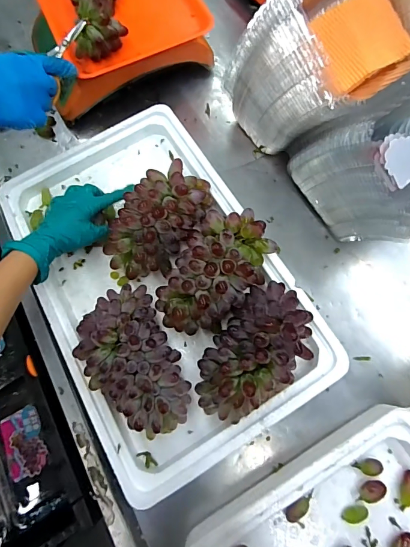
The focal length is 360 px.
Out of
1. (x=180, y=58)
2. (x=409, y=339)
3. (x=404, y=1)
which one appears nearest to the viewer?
(x=404, y=1)

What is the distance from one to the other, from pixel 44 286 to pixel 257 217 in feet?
1.08

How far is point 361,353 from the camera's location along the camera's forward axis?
50.6 cm

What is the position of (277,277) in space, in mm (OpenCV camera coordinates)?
(93, 3, 478)

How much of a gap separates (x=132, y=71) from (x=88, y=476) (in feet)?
1.92

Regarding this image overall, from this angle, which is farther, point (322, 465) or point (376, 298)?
point (376, 298)

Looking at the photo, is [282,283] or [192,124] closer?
[282,283]

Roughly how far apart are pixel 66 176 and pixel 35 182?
0.05 m

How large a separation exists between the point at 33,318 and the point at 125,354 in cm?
18.1

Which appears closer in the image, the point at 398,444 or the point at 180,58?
the point at 398,444

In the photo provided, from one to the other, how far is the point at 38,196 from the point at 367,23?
1.713 ft

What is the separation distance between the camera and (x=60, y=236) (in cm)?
44.3

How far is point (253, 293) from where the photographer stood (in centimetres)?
45.8

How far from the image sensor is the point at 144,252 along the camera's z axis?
0.46m

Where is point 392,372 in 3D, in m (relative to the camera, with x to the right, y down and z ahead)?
(0.243, 0.125, 0.500)

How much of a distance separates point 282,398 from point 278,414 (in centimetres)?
1.8

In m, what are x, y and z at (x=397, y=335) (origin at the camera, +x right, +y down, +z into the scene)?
(0.258, 0.080, 0.511)

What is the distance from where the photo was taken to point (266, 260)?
0.49 meters

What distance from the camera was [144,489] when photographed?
1.403 feet

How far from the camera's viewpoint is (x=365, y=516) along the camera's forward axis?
0.44m

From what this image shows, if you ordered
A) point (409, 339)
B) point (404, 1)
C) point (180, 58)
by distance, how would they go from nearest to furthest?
point (404, 1), point (409, 339), point (180, 58)

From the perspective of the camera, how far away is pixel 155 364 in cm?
40.7

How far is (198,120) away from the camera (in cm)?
60.6
